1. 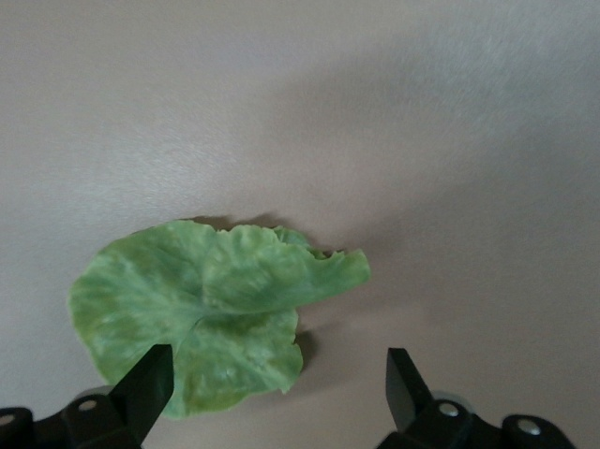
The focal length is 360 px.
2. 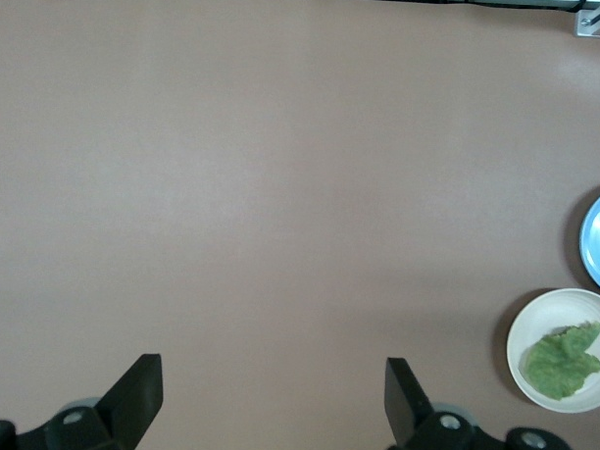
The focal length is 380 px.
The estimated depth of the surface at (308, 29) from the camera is 62 cm.
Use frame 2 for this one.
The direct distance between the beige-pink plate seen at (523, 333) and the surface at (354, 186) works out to 36 cm.
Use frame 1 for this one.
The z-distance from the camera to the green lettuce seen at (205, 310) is 18 cm.
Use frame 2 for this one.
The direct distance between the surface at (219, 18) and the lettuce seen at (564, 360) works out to 79 cm.
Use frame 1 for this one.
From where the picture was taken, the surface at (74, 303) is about 18 cm away.
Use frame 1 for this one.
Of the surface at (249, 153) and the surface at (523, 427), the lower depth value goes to the surface at (523, 427).
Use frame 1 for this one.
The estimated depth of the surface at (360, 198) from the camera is 17 cm.
